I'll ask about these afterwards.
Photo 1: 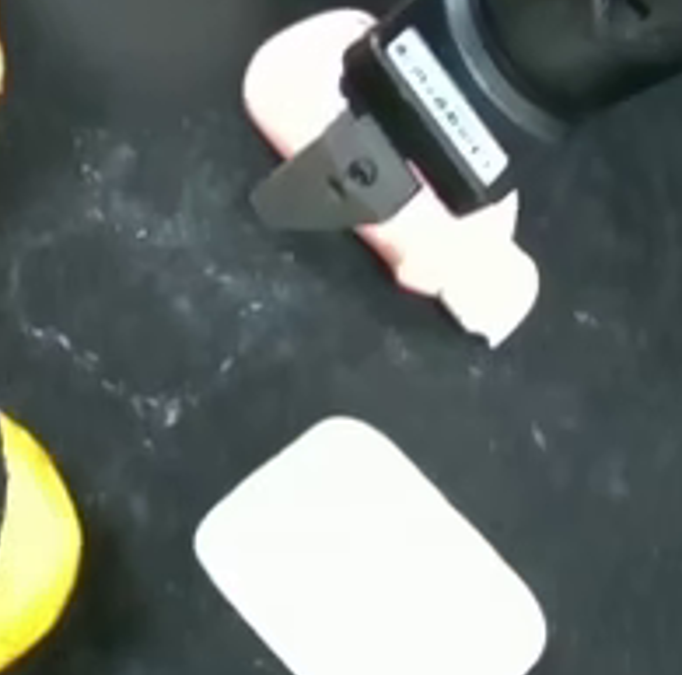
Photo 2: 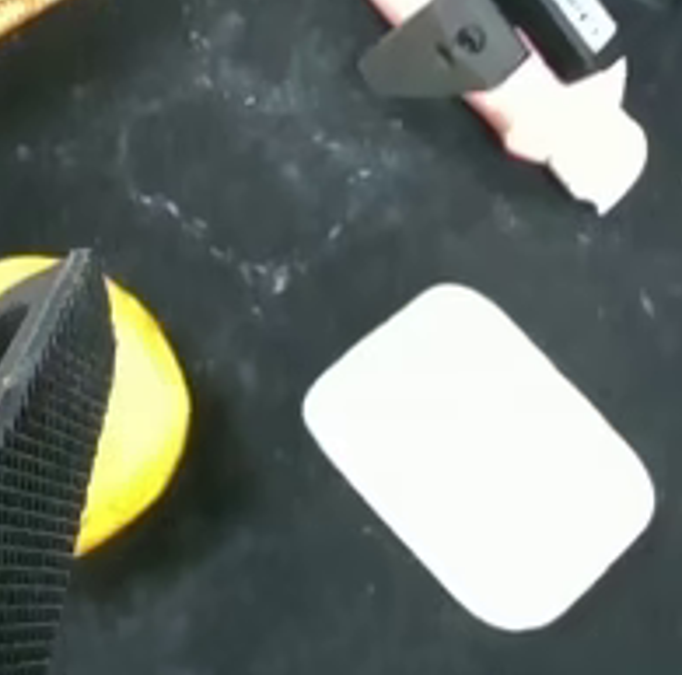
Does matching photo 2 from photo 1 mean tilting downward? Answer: Yes
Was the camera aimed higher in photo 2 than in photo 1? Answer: No
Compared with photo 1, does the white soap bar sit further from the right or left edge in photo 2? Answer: Left
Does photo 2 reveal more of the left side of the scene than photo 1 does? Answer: Yes
